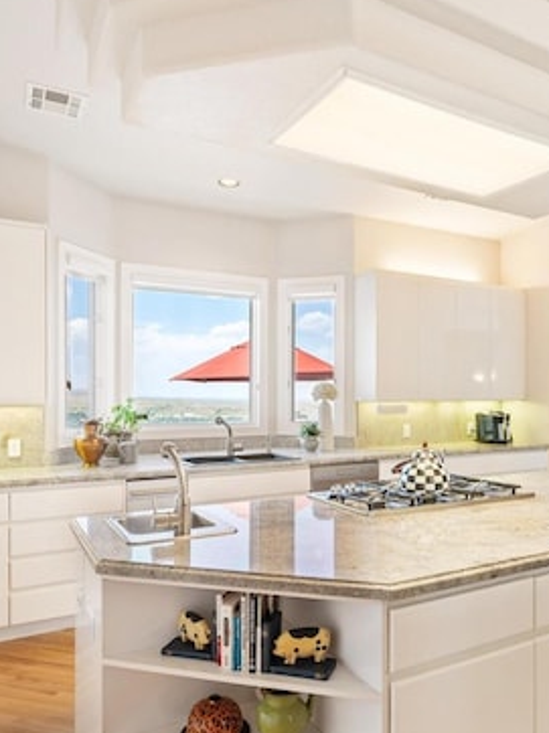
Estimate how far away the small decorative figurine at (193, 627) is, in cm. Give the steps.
Edges: (196, 611), (196, 649)
Physical size ≈ 11.4 cm
Size in the image = 649 − 611 = 38 px
Focal length ≈ 620 px
Distance = focal length × physical size / size in the image = 620 × 11.4 / 38 = 186.0 cm
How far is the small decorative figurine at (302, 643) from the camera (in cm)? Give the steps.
Edges: (272, 649), (332, 643)
Physical size ≈ 17.0 cm
Size in the image = √((332 − 272)² + (649 − 643)²) = 60 px
Distance = focal length × physical size / size in the image = 620 × 17.0 / 60 = 175.7 cm
